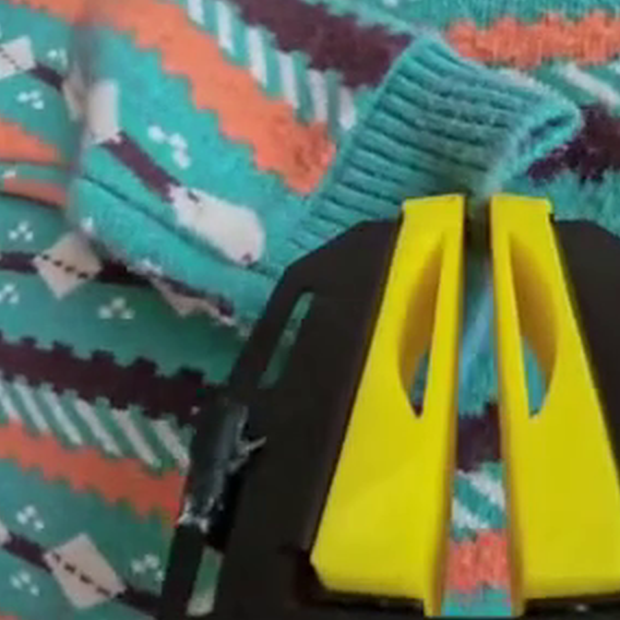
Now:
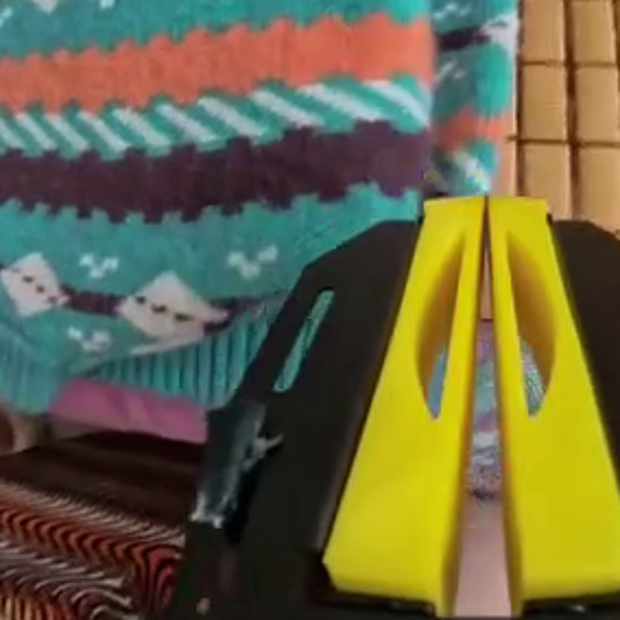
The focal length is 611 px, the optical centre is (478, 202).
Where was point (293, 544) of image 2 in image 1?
on the gripper
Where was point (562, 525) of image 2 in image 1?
on the gripper
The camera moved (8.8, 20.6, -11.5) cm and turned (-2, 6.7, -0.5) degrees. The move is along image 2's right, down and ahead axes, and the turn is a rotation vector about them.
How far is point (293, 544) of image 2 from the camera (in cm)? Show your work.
In image 1: it moves with the camera, so can't triangulate
Depth by eye ≈ 6.0 cm
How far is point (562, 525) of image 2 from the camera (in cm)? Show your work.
In image 1: it moves with the camera, so can't triangulate
Depth by eye ≈ 6.3 cm
